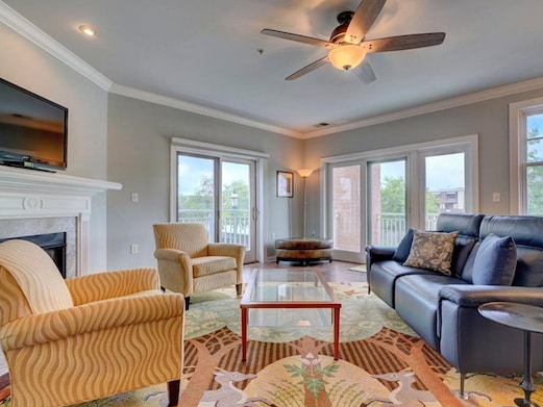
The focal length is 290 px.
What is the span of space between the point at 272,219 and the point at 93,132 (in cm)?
318

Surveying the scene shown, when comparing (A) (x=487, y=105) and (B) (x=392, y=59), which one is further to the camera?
(A) (x=487, y=105)

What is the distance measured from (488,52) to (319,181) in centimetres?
343

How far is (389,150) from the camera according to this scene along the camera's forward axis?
15.6ft

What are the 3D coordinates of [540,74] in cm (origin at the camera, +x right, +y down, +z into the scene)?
(310, -149, 323)

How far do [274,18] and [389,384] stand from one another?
2727 millimetres

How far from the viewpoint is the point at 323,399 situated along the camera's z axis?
1568 millimetres

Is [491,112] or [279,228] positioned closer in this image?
[491,112]

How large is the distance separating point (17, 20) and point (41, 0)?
15.7 inches

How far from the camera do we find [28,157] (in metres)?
2.46

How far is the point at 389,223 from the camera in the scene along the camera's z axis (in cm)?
494

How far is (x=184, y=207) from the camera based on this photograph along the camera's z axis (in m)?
4.44

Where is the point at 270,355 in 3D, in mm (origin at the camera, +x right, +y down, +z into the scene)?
(-4, 1075, 2051)

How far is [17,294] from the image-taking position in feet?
4.23

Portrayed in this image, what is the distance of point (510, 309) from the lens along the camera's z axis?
1.38 meters

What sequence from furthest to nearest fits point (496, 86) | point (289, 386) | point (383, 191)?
point (383, 191), point (496, 86), point (289, 386)

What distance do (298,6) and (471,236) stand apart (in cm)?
250

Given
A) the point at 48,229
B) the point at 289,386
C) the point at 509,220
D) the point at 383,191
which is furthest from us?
the point at 383,191

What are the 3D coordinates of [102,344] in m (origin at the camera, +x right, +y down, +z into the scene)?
(-0.79, 0.66, 1.40)

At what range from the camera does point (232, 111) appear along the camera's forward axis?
15.4 feet

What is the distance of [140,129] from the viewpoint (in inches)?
155

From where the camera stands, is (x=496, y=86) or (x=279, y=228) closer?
(x=496, y=86)

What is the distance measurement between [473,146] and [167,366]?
14.3 ft
